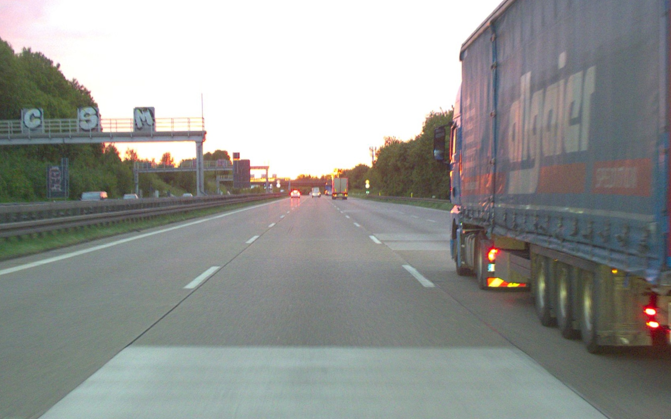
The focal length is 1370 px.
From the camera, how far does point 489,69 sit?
2118cm

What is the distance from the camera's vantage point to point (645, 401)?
979cm

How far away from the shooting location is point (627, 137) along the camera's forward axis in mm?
11486

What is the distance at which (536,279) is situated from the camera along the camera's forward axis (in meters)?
17.0

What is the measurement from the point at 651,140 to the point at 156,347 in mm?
5005

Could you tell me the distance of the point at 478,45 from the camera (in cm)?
2185

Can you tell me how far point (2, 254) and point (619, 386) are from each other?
20.1m

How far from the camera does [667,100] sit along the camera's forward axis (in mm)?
10172

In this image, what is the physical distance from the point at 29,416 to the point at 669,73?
518 centimetres

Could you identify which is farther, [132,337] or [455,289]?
[455,289]

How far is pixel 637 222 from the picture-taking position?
11.1 metres

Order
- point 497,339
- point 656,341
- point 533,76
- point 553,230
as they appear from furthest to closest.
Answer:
1. point 533,76
2. point 553,230
3. point 497,339
4. point 656,341

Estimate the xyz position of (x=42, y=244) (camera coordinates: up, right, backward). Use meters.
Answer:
(-0.83, -6.85, -32.03)

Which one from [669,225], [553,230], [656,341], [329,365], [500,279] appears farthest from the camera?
[500,279]

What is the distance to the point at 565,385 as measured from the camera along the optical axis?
1050 centimetres

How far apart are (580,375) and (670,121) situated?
2345mm

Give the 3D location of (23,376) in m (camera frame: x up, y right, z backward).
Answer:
(-1.31, -2.46, -10.83)

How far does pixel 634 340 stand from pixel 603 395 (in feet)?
4.49

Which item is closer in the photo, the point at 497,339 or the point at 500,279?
the point at 497,339

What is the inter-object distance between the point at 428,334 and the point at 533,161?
323 cm

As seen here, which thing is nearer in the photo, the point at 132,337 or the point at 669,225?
the point at 669,225

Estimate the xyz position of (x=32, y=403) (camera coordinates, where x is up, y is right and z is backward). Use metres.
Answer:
(-1.33, -2.08, -9.44)

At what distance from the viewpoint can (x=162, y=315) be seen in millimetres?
16059
